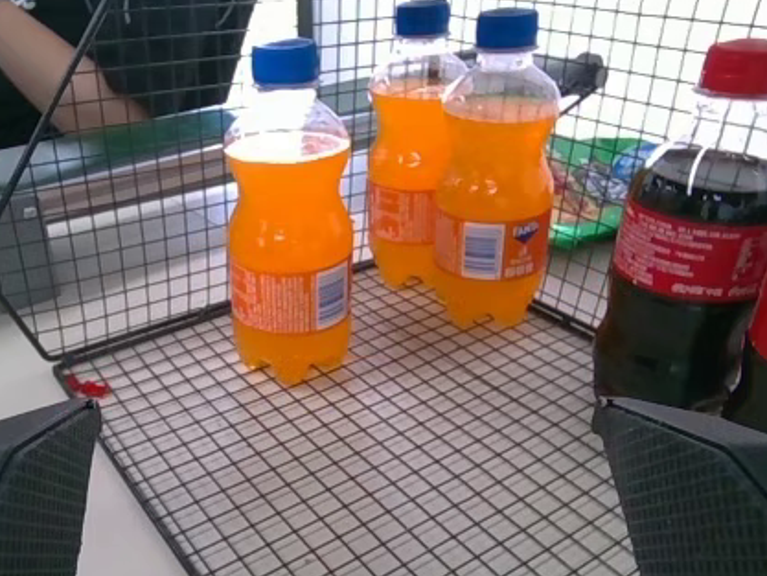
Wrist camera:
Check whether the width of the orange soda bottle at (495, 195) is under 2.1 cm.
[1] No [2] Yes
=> [1]
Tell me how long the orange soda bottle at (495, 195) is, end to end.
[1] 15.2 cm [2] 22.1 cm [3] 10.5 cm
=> [1]
